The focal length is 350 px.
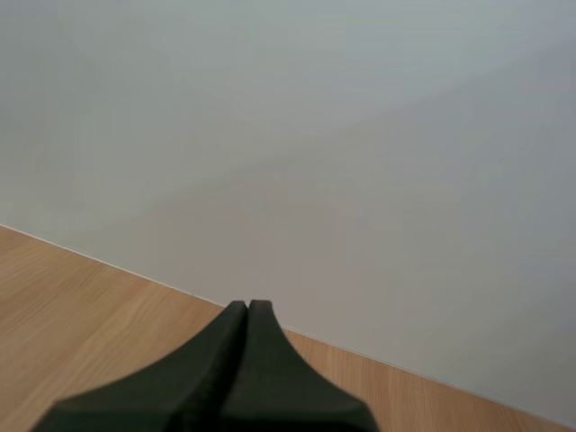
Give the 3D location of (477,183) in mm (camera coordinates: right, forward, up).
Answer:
(190, 352, 37)

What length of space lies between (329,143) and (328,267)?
15.2cm

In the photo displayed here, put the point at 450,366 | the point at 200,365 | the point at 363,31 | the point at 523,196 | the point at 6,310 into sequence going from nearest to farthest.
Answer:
1. the point at 200,365
2. the point at 363,31
3. the point at 523,196
4. the point at 6,310
5. the point at 450,366

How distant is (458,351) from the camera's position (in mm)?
435

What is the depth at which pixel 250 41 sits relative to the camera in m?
0.339

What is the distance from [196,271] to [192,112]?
0.694 ft

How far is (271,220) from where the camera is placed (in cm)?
42.0

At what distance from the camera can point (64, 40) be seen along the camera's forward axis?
0.377m

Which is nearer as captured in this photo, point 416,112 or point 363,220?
point 416,112

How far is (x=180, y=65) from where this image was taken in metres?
0.363

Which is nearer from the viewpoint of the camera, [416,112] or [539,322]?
[416,112]

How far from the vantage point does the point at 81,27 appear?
366 mm

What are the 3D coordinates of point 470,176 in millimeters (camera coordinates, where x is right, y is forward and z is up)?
(182, 351, 43)

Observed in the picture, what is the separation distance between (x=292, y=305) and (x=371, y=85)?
285 millimetres

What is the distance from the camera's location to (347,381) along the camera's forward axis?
0.421 metres

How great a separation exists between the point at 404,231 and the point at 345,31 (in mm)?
214

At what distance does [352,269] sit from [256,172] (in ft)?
0.533

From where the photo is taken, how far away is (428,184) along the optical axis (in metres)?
0.363

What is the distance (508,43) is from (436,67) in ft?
0.193

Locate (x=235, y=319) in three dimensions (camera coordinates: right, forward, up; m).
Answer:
(-0.016, 0.099, -0.029)

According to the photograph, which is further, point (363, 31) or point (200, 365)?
point (363, 31)

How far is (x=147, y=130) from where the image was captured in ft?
1.327

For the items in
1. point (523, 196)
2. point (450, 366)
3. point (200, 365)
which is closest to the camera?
point (200, 365)
